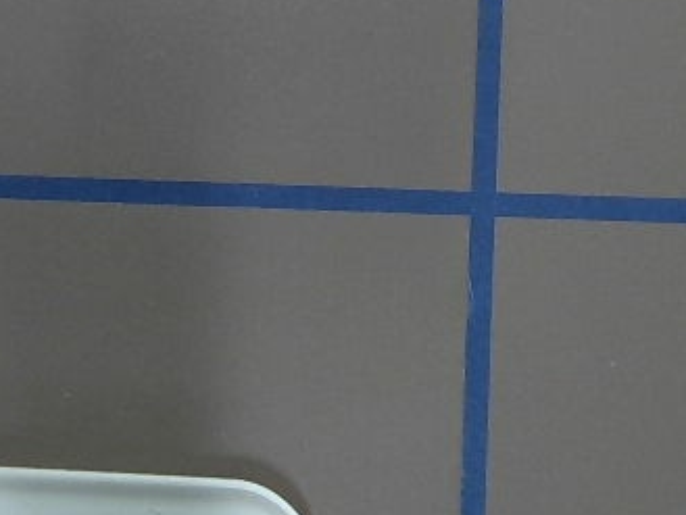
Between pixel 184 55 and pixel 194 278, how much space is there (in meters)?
0.093

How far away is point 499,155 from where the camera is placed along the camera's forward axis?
40.4cm

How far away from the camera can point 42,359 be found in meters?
0.389

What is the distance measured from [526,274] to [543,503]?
3.66 inches

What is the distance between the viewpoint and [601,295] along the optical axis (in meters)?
0.408

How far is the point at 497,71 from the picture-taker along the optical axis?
1.325 ft

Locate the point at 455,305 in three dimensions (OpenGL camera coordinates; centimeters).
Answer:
(4.6, -1.9, -40.3)

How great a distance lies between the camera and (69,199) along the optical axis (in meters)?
0.389

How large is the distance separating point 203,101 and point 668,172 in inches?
7.63

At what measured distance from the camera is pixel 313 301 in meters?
0.398

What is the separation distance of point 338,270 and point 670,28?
0.170 meters

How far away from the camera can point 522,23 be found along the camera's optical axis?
404mm

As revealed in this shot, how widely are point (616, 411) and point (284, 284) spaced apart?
0.144 m

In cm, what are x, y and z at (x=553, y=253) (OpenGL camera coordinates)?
(8.6, 0.2, -40.7)

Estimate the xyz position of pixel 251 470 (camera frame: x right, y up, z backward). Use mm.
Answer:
(-38, -87, -397)

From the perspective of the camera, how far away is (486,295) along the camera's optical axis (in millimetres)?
405

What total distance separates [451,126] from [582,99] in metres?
0.055

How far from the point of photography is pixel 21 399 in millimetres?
388
